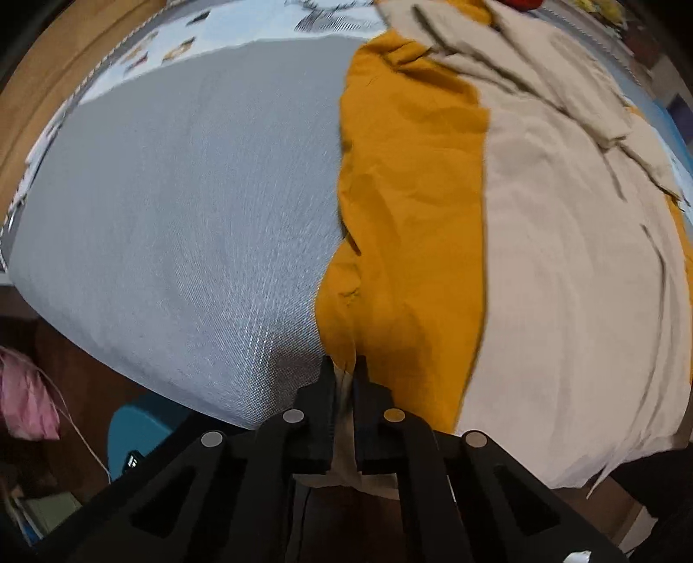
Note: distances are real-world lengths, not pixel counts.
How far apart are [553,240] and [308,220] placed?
16.6cm

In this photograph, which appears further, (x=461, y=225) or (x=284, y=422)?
(x=461, y=225)

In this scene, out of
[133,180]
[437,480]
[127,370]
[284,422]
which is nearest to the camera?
[437,480]

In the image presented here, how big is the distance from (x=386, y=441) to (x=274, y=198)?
5.96 inches

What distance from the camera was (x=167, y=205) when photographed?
6.42 inches

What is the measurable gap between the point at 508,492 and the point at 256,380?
0.134 meters

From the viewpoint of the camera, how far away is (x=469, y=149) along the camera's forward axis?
5.55 inches

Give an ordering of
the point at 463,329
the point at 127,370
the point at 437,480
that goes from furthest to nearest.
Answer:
the point at 127,370, the point at 463,329, the point at 437,480

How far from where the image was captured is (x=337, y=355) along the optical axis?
0.118m

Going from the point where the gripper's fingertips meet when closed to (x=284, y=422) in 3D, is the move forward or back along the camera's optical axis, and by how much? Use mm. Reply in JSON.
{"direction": "back", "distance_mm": 61}

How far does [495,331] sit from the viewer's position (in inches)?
5.13

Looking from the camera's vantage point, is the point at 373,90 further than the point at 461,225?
Yes

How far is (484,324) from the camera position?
0.131 m

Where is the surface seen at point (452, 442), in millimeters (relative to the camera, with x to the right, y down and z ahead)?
(31, 43, 64)

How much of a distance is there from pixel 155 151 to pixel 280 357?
8.81 inches

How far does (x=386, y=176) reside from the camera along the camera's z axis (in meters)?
0.132

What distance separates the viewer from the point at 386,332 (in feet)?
0.374

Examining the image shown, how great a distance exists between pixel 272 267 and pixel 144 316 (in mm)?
104

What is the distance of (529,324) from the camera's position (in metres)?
0.130

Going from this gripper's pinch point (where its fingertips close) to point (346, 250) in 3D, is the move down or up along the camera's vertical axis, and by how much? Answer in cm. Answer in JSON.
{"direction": "up", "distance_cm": 5.6}

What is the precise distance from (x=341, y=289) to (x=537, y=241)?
132mm

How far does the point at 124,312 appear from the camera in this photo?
0.149 metres

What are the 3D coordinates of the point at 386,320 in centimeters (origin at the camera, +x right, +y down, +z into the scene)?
(1.8, 1.2, 11.5)

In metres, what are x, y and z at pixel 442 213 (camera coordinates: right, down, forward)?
(0.053, -0.043, 0.132)

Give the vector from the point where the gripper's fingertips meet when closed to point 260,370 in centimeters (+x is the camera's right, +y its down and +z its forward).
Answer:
(-4.8, 0.9, 1.1)

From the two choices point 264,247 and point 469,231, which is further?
point 264,247

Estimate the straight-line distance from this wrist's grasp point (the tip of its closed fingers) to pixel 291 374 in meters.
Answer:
0.033
